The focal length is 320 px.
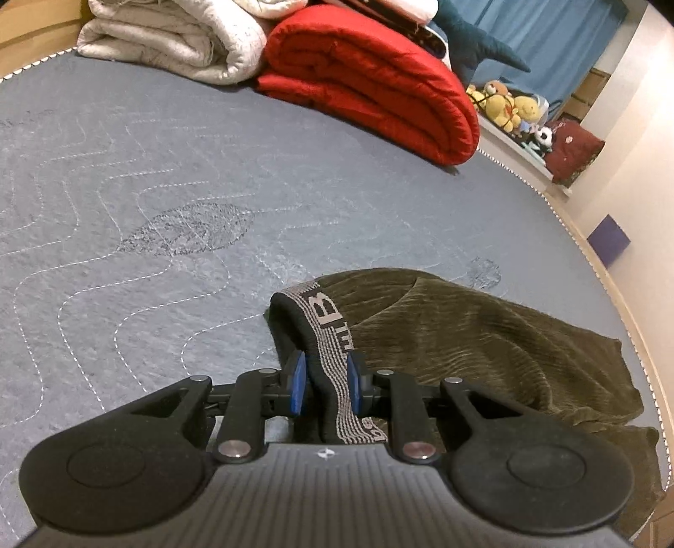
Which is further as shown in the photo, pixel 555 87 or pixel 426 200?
pixel 555 87

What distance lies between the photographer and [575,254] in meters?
0.980

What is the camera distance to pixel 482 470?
5.1cm

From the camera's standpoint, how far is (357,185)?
1.541 ft

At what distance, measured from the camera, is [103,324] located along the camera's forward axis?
7.21 inches

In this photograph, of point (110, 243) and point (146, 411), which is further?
point (110, 243)

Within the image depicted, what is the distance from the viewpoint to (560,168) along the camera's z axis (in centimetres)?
124.5

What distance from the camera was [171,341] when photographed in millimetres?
203

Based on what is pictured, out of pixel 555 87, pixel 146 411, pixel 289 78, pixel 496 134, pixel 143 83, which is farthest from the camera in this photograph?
pixel 555 87

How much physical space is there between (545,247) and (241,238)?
2.841ft

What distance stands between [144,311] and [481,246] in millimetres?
541

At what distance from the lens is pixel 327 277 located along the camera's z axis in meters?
0.283

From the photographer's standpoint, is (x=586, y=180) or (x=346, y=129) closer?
(x=346, y=129)

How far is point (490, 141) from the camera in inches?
47.67

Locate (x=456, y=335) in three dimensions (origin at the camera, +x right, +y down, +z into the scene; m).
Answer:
(0.131, 0.052, 0.307)

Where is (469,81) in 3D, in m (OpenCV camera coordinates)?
(0.403, -0.583, 0.707)

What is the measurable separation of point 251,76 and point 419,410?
70.5cm

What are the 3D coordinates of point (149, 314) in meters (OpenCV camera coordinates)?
(-0.131, 0.021, 0.207)

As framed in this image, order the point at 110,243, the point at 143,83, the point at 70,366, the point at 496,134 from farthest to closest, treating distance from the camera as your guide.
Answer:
the point at 496,134 > the point at 143,83 > the point at 110,243 > the point at 70,366

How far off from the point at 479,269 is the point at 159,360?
1.520 feet

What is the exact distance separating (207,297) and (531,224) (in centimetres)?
98.8

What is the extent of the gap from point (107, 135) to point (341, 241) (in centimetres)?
34.1

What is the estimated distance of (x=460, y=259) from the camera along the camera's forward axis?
0.465 metres
